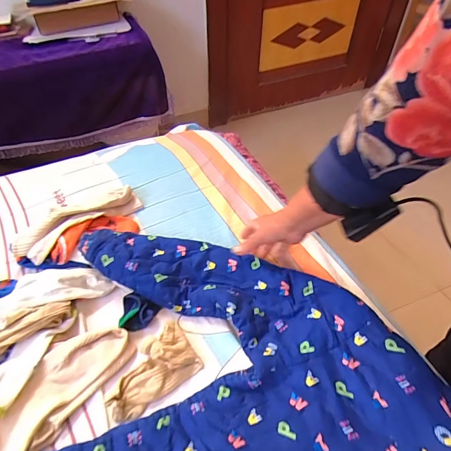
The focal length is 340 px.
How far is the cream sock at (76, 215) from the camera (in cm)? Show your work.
Edge pixels: (13, 254), (132, 189)
Physical size ≈ 25.5 cm
Apparent size = √((132 − 13)² + (254 − 189)²) = 136 px
Depth = focal length × physical size / apparent size = 340 × 25.5 / 136 = 63.8 cm
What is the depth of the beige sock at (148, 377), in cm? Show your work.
Edge pixels: (105, 406), (189, 342)
Physical size ≈ 14.6 cm
Apparent size = √((189 − 105)² + (406 − 342)²) = 106 px
Depth = focal length × physical size / apparent size = 340 × 14.6 / 106 = 46.8 cm
